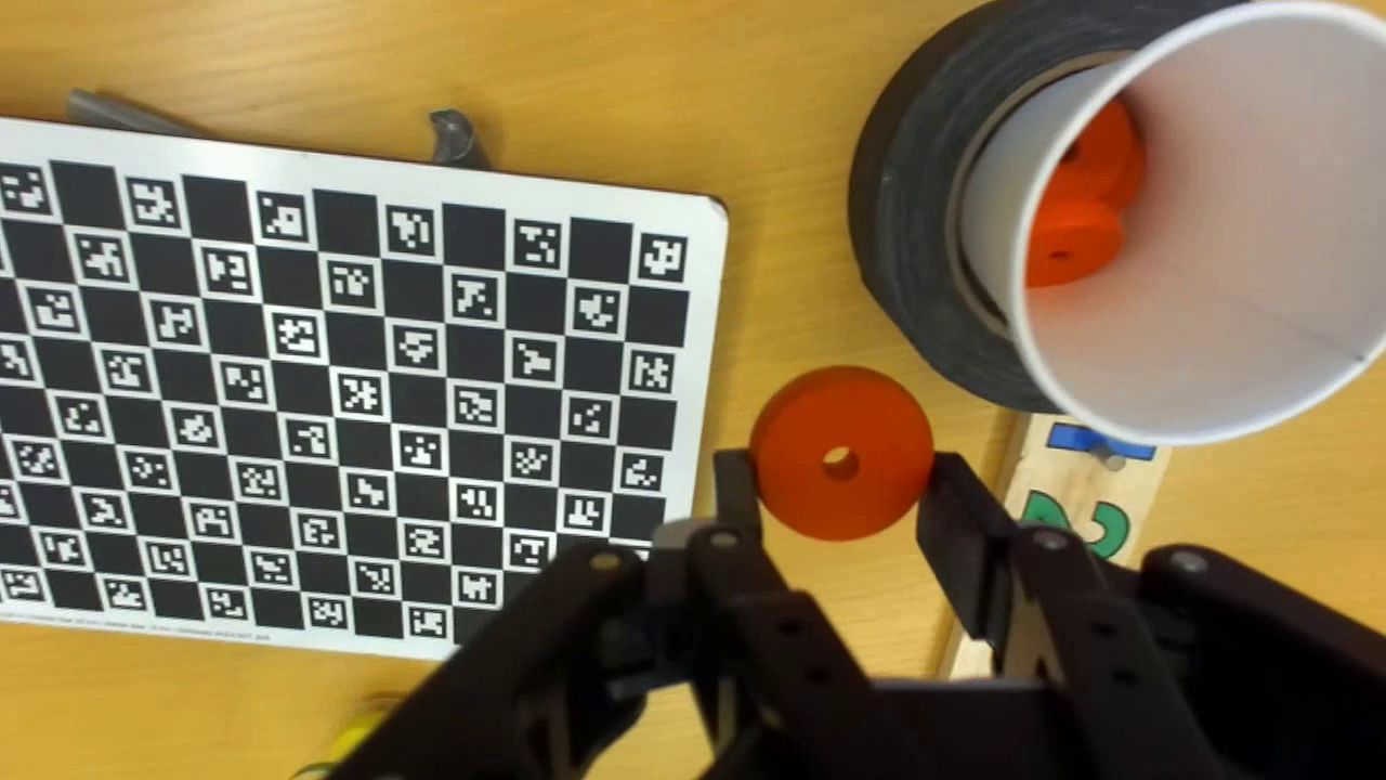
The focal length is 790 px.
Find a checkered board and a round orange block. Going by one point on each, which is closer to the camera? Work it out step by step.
Checkered board: at (353, 359), depth ~ 27.0 cm
Round orange block: at (839, 434), depth ~ 15.7 cm
Comparison: 15.7 < 27.0
Closer to the camera: round orange block
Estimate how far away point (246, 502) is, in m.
0.296
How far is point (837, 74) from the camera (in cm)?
25.0
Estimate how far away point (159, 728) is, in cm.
35.2
